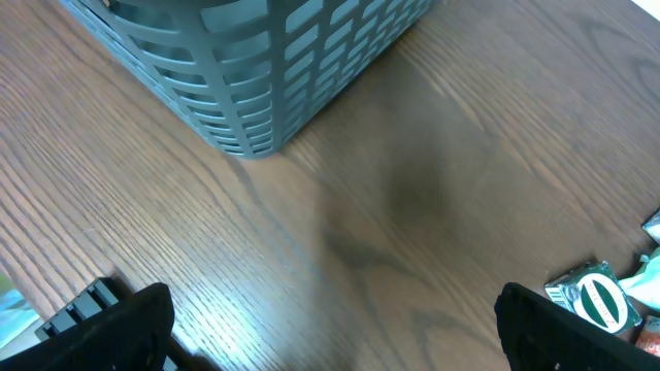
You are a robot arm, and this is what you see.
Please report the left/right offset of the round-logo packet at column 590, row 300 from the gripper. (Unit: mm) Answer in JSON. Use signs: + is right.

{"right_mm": 248}

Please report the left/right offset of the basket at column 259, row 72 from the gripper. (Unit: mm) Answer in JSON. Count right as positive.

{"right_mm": -40}

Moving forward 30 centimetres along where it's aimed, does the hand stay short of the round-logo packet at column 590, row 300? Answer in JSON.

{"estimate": false}

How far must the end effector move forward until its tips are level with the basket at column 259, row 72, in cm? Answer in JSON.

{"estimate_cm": 12.4}

